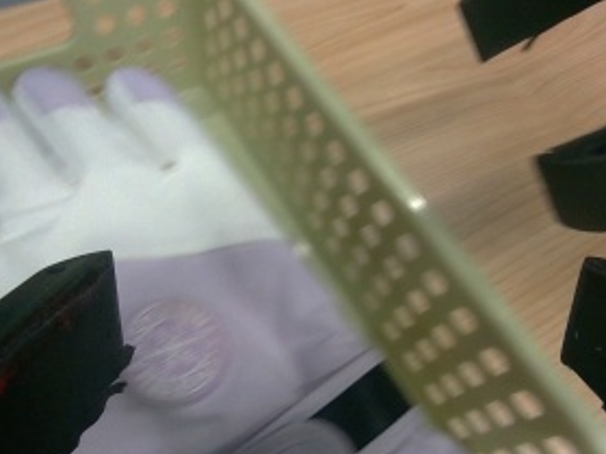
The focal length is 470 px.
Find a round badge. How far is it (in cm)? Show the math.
Pixel: (172, 372)
Endpoints: (171, 400), (180, 301)
Apparent size = √((180 − 171)² + (400 − 301)²) = 99 px
True size ≈ 2.8 cm
Distance = focal length × true size / apparent size = 470 × 2.8 / 99 = 13.3 cm
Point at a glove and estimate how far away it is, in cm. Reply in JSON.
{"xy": [57, 178], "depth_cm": 15.2}
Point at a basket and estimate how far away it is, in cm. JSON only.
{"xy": [472, 370], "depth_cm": 15.4}
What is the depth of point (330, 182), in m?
0.188
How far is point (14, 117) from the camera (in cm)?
17.0
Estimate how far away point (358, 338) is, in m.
0.147
